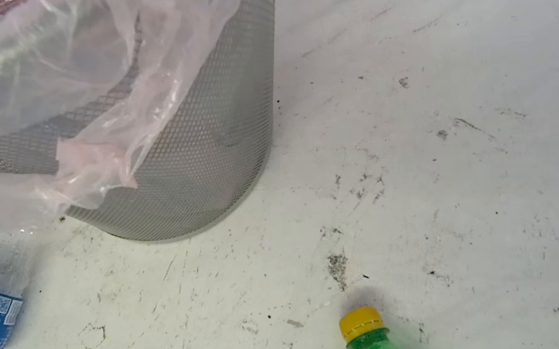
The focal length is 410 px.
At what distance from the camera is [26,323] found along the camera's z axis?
0.345 metres

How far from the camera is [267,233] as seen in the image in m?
0.364

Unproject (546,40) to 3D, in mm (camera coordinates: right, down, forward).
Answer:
(229, -112, 411)

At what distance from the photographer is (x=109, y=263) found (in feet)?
1.180

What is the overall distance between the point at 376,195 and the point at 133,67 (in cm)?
28.1

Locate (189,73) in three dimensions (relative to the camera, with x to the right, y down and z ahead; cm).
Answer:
(-3.2, -3.3, 14.0)

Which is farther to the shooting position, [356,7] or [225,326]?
[356,7]

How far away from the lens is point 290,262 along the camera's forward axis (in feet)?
1.166

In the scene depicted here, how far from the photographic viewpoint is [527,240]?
14.01 inches

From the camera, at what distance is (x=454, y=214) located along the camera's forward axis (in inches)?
14.34

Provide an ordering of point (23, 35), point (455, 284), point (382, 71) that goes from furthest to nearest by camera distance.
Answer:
point (382, 71) > point (455, 284) > point (23, 35)

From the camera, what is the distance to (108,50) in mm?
102

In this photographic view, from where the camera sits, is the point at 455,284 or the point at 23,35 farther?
the point at 455,284

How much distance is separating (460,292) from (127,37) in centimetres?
31.8

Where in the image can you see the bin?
(200, 128)

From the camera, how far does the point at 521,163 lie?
1.233 ft

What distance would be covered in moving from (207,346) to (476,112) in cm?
29.5

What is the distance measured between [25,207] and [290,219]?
24.6cm
